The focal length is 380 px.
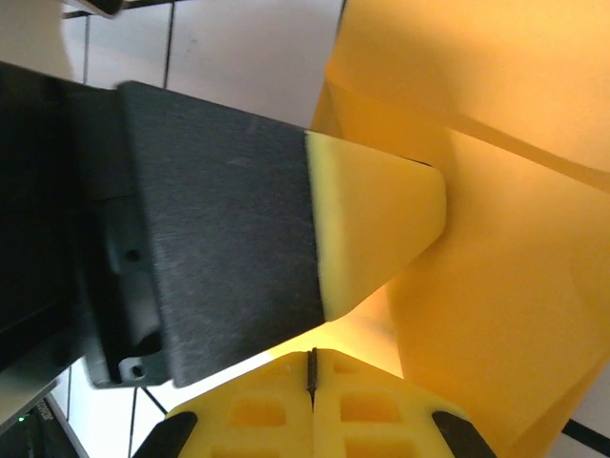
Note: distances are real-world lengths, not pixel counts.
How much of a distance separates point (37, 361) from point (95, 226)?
28 mm

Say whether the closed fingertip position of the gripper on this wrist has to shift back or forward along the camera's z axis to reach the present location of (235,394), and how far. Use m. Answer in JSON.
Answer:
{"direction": "back", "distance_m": 0.023}

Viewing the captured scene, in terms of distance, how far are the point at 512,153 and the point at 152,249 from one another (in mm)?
80

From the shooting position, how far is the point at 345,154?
6.6cm

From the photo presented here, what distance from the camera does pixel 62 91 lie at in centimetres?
7.4

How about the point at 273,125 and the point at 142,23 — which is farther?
the point at 142,23

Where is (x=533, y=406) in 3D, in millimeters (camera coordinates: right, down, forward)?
(52, 39, 84)

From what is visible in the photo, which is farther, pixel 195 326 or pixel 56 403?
pixel 56 403

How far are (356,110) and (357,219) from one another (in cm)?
5.4

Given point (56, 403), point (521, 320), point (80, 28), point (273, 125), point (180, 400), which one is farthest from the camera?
point (56, 403)

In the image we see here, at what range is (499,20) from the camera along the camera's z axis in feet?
0.280

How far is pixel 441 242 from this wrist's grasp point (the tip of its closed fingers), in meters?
0.046

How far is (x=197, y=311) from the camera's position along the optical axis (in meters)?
0.069

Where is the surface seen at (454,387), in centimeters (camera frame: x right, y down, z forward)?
(3.8, 4.0, 9.6)

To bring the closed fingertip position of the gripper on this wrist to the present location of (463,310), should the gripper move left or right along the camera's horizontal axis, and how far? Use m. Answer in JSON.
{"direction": "right", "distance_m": 0.038}

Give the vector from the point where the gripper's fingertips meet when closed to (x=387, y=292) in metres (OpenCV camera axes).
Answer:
(0.022, -0.017, 0.015)

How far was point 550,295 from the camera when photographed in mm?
82

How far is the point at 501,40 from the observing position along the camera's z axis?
0.280 ft

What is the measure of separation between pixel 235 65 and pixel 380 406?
129 millimetres

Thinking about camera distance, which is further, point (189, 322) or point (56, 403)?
point (56, 403)

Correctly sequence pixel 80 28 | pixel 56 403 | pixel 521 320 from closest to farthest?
pixel 521 320 → pixel 80 28 → pixel 56 403

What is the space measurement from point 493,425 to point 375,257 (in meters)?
0.055

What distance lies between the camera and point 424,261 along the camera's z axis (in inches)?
3.93

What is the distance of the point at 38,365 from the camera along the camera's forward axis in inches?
2.86

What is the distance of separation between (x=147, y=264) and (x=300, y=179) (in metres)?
0.032

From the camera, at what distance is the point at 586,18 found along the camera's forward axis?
2.97 inches

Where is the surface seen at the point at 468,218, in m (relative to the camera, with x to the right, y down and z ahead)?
(0.040, -0.004, 0.092)
